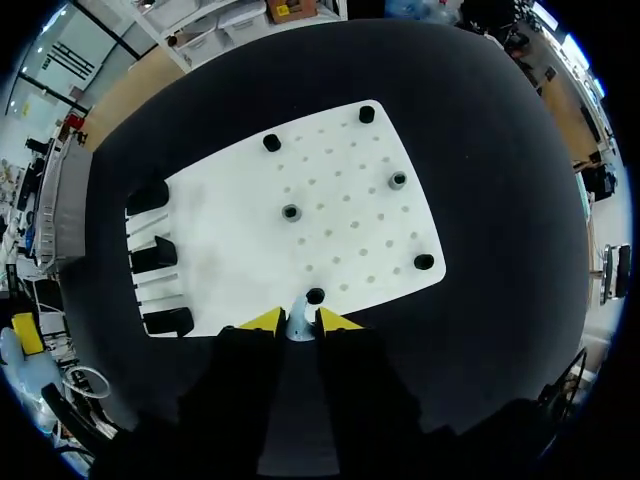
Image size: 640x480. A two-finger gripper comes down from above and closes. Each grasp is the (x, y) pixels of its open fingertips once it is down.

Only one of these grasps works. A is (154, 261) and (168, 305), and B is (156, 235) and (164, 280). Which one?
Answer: B

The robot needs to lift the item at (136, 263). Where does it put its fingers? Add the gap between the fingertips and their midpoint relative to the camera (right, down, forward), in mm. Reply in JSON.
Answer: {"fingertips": [[151, 226], [166, 292]], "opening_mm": 67, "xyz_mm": [-143, 24, 164]}

